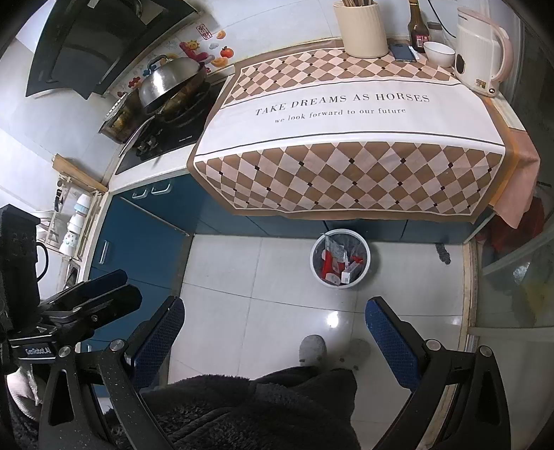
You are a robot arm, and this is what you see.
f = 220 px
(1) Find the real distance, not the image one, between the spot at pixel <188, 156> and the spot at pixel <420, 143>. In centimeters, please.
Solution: ~65.9 centimeters
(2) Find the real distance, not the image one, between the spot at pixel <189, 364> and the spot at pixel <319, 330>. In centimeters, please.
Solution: ~94.1 centimeters
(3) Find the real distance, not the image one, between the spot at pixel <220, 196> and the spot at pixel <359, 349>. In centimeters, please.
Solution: ~91.2 centimeters
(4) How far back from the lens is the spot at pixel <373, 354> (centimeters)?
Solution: ~86.4 centimeters
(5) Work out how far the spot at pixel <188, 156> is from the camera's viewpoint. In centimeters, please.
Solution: ~65.6 centimeters
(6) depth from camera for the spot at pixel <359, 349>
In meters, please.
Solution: ~0.862 meters
